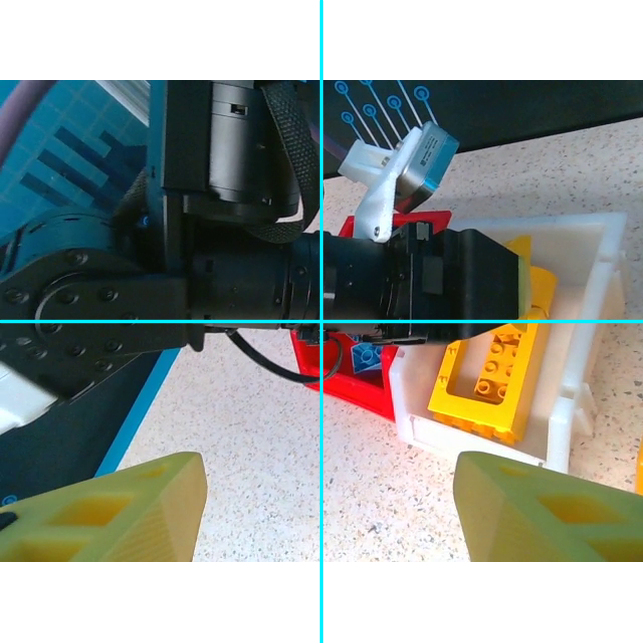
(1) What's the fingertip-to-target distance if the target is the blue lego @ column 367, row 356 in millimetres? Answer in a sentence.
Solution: The gap from the gripper tips to the blue lego @ column 367, row 356 is around 297 mm.
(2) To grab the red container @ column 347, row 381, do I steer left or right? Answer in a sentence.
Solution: Relative to the end effector, the red container @ column 347, row 381 falls on the right.
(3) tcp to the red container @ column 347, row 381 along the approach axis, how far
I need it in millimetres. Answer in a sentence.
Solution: In the gripper's forward direction, the gap from the tips to the red container @ column 347, row 381 measures 231 mm.
